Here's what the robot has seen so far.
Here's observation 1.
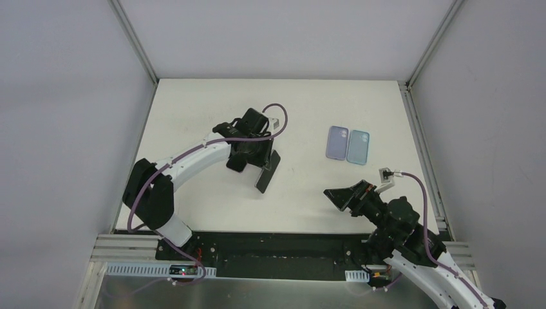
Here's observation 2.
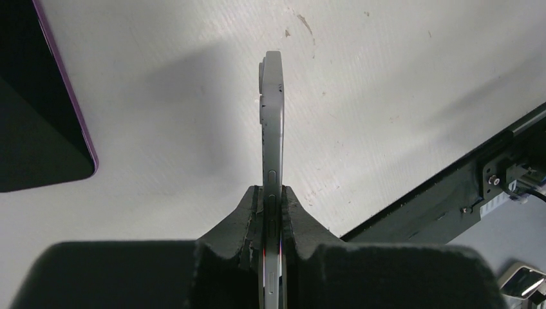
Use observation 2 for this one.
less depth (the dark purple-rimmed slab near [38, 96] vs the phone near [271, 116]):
phone
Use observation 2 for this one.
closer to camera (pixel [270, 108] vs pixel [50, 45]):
pixel [270, 108]
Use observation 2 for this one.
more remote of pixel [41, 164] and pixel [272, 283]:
pixel [41, 164]
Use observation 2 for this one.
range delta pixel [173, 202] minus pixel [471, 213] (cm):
-16.8
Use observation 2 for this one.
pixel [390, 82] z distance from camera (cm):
26.7
